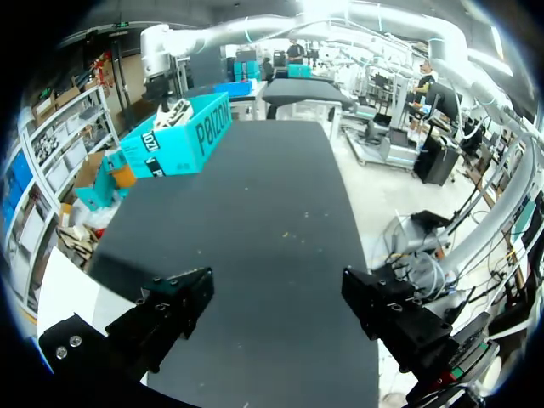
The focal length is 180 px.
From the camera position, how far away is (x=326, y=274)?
0.953ft

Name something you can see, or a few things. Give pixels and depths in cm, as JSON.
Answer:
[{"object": "table", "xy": [272, 188], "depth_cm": 43.8}]

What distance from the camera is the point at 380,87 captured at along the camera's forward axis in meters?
2.411

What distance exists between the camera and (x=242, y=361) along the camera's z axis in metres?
0.192

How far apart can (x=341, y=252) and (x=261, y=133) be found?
0.538 metres

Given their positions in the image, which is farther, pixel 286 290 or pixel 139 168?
pixel 139 168

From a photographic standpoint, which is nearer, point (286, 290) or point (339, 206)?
point (286, 290)

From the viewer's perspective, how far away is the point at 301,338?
0.219 m

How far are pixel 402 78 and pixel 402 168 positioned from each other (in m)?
1.099

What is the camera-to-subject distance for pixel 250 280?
0.285 m

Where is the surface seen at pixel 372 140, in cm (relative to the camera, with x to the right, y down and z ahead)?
(124.8, -88.9, 198.4)

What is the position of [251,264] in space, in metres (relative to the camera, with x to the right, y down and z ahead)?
(-0.045, 0.099, 0.306)

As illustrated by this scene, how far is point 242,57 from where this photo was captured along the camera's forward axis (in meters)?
1.321

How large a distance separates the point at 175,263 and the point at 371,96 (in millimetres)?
4161

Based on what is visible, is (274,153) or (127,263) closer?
(127,263)

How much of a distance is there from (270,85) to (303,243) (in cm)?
175.1

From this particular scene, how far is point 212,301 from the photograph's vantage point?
0.846 feet

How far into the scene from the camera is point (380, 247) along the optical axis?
100.9 cm
